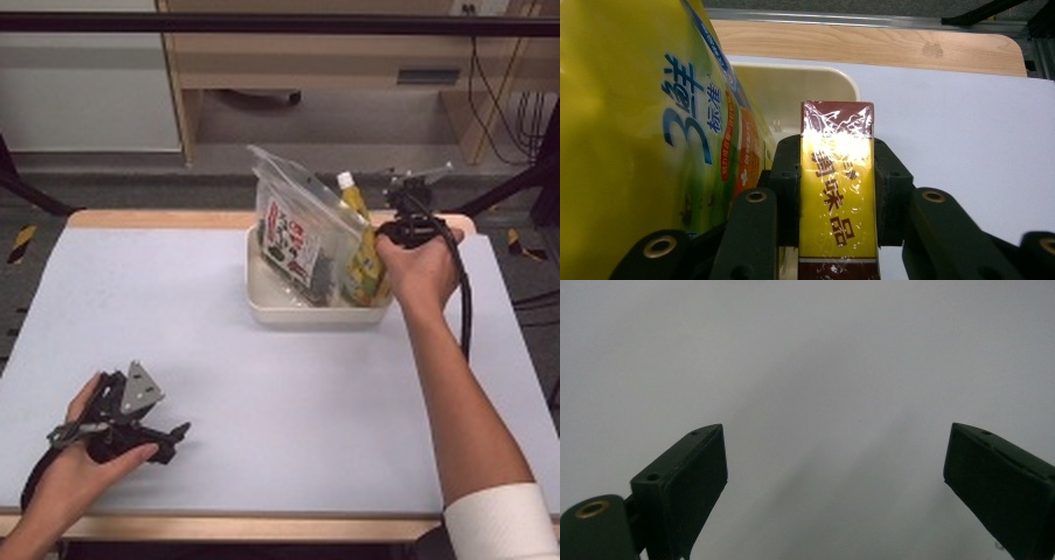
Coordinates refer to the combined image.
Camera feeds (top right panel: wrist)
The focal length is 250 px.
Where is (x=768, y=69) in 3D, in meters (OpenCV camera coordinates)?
(-0.027, -0.048, 0.174)

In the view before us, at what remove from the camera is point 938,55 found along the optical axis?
300 millimetres

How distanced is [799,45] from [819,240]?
27.9 centimetres

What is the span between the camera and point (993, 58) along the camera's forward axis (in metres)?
0.295

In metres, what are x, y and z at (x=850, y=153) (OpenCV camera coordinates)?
(0.015, 0.005, 0.088)

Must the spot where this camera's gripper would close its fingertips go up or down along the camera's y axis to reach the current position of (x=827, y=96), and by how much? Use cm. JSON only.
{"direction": "up", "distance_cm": 3.9}

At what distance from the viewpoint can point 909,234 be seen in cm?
7.4

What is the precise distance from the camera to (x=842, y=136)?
0.089 m

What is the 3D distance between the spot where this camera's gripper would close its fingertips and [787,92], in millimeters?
96

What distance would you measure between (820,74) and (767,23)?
20.0 centimetres

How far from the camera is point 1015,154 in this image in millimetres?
234

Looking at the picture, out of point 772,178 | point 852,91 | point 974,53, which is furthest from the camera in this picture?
point 974,53

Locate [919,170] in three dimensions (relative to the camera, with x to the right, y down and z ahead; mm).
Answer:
(103, 29, 234)

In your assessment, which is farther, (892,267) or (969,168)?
(969,168)

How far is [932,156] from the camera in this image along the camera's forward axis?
9.35 inches

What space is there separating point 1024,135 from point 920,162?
10.5cm

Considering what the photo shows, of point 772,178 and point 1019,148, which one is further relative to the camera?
point 1019,148

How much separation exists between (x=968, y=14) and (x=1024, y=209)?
1.048 meters

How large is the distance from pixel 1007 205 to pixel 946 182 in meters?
0.053

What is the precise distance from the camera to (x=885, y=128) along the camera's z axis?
0.249 m

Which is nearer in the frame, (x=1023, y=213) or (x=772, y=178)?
(x=772, y=178)

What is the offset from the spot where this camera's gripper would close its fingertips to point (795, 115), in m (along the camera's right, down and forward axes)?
(-0.019, -0.028, 0.112)

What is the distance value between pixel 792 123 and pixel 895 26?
100.2 cm

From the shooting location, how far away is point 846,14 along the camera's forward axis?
1086 mm

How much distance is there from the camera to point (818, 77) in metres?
0.176

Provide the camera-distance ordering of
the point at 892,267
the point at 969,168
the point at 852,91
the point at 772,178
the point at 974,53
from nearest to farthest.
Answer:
1. the point at 772,178
2. the point at 852,91
3. the point at 892,267
4. the point at 969,168
5. the point at 974,53

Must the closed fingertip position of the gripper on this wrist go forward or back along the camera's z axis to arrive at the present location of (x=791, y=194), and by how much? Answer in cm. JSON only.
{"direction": "back", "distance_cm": 3.4}
